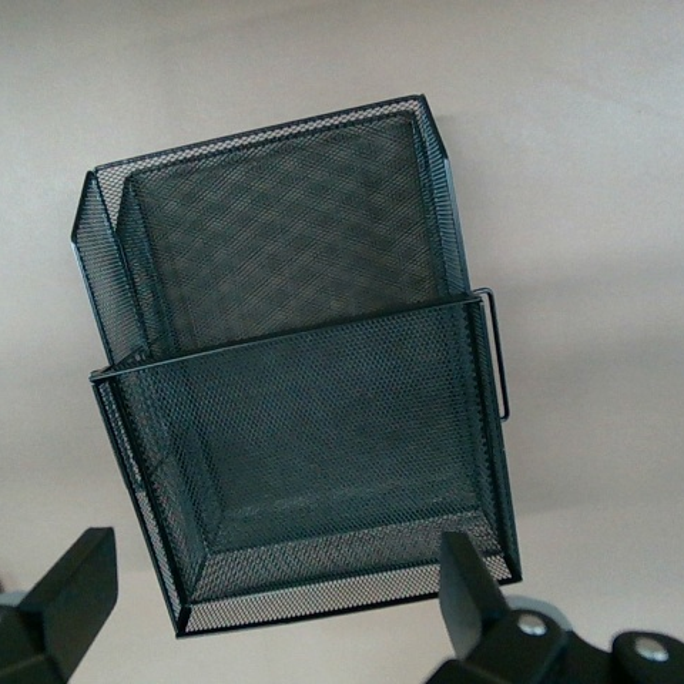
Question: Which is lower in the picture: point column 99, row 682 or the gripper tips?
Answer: Point column 99, row 682

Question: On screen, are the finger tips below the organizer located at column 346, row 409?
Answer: Yes

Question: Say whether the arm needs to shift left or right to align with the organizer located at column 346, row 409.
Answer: Right

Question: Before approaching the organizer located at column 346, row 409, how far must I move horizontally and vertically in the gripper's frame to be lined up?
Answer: 3.8 cm to the right and 3.8 cm down

